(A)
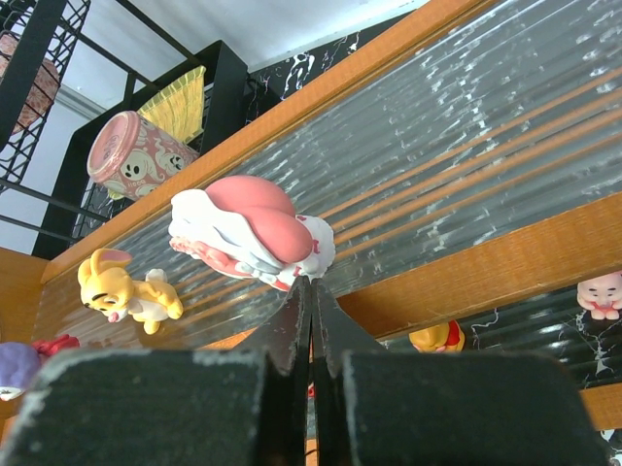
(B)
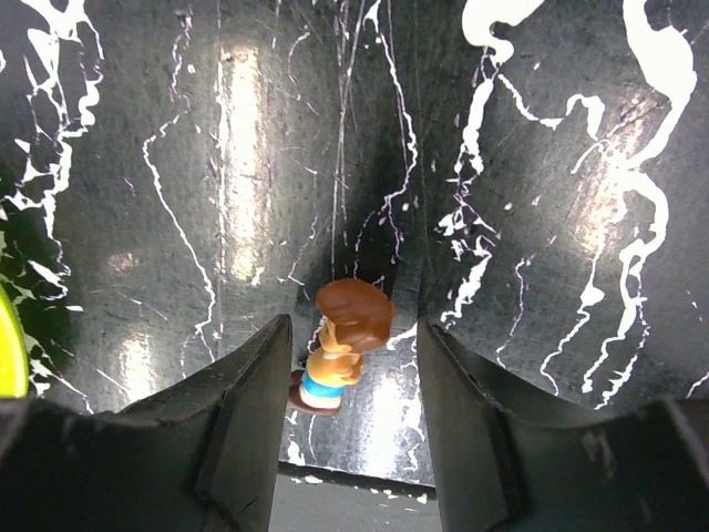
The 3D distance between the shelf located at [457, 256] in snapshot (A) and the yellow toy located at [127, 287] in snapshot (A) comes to 154 mm.
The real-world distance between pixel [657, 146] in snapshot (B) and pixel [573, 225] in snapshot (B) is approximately 31 mm.
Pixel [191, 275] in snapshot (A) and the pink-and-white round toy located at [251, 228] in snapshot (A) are 105 mm apart.
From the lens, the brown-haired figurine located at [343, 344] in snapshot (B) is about 136 mm away.
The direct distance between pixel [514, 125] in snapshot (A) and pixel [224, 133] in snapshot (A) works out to 386 mm.
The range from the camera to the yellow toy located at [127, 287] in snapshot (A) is 188 mm.
